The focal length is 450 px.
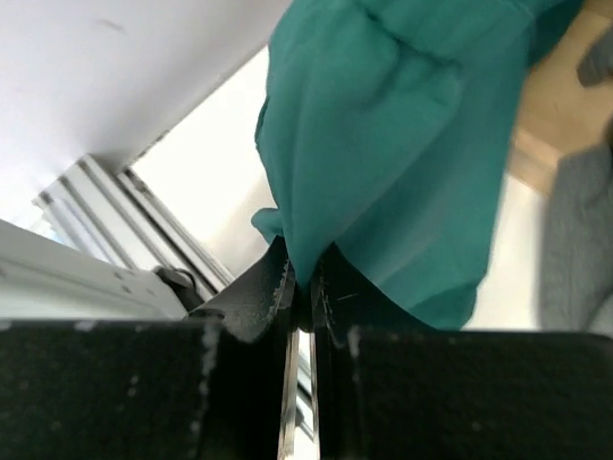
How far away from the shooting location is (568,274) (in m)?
0.39

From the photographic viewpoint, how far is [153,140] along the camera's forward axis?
22.45 inches

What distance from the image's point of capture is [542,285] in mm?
397

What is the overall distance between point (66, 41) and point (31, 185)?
0.18 meters

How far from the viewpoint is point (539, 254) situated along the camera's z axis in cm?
41.2

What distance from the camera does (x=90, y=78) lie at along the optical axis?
47.7 cm

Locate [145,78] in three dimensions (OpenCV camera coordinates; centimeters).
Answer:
(-19.3, -18.4, 52.2)

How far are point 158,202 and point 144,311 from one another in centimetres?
27.5

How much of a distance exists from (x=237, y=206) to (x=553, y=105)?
0.33m

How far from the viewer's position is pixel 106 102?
19.95 inches

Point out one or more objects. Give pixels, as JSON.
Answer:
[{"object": "teal shorts", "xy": [412, 136]}]

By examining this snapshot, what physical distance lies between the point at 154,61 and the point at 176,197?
163mm

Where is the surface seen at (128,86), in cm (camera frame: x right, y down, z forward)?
(-21.0, -17.1, 51.4)

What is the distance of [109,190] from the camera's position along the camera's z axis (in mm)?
524

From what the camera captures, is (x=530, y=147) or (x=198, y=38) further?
(x=198, y=38)

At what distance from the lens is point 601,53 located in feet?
1.36

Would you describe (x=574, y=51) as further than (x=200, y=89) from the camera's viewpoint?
No

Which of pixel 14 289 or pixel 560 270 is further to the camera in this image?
pixel 560 270
